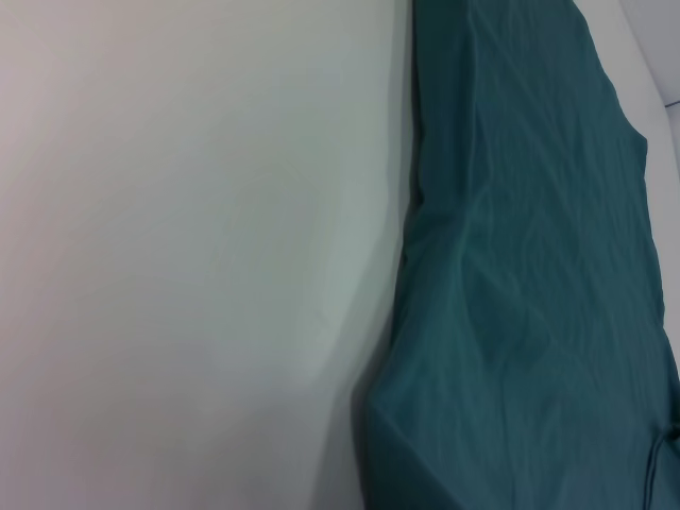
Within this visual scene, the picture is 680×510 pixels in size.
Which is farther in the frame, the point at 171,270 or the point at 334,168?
the point at 334,168

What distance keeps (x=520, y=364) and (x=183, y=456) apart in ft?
0.67

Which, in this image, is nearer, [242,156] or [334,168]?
[242,156]

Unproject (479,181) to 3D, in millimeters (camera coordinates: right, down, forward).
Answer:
(66, -35, 291)

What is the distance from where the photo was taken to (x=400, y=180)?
29.4 centimetres

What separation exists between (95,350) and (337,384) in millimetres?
93

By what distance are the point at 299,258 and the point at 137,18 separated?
0.09 m

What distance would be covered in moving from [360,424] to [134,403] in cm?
9.3

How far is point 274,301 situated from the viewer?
0.21 metres

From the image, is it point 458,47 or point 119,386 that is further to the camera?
point 458,47

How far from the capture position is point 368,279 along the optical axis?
0.830 ft

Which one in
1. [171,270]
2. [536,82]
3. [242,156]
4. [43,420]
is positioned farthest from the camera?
[536,82]

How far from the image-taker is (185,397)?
17.0 cm

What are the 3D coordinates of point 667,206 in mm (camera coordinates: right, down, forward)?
(457, -72, 893)

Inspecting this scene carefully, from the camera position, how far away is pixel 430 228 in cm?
27.7

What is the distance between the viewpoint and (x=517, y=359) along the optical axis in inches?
12.46

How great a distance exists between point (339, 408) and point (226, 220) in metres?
0.07

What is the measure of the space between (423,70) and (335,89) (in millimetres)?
72

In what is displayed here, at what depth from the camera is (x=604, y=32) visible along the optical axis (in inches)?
31.52

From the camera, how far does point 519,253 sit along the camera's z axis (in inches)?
14.66

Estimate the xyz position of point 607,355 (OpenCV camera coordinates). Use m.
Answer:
(0.195, 0.069, 0.465)

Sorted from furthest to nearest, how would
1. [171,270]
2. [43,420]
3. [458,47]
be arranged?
1. [458,47]
2. [171,270]
3. [43,420]

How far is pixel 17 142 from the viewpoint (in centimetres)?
14.9
